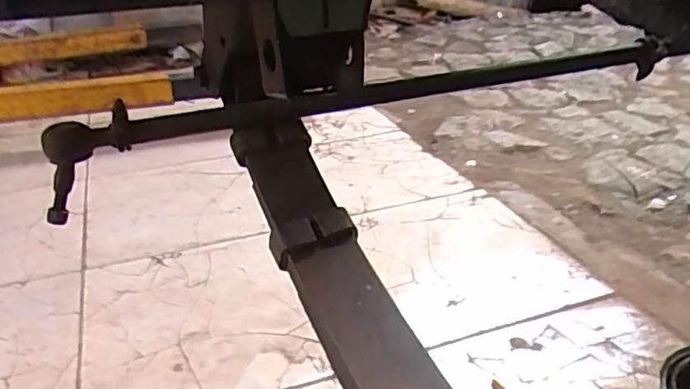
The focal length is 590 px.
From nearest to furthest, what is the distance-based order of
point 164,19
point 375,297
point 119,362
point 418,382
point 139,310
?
point 418,382
point 375,297
point 119,362
point 139,310
point 164,19

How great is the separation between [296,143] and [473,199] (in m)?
0.641

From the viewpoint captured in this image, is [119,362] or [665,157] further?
[665,157]

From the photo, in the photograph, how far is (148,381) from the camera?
2.509ft

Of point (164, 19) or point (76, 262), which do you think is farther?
point (164, 19)

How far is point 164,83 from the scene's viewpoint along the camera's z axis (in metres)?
1.287

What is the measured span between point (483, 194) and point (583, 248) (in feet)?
0.721

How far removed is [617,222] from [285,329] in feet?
2.054

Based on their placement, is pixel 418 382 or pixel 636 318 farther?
pixel 636 318

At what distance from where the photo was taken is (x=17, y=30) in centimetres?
156.5

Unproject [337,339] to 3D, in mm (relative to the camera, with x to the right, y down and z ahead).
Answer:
(-6, 108, 445)

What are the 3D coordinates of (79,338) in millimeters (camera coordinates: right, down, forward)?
(-367, 198, 822)

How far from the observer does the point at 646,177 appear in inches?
46.75

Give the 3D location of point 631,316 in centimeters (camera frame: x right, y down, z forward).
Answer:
(40.5, 17.3, 84.2)

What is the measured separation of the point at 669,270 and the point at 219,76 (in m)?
0.756

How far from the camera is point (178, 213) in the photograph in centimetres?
111.6

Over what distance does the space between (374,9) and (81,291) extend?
1273 mm

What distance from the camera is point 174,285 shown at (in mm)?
922

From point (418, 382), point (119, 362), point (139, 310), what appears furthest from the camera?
point (139, 310)

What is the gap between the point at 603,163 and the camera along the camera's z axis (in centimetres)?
123.4

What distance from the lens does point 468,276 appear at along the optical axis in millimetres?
941

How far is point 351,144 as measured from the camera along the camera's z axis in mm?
1347

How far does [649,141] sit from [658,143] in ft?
0.066
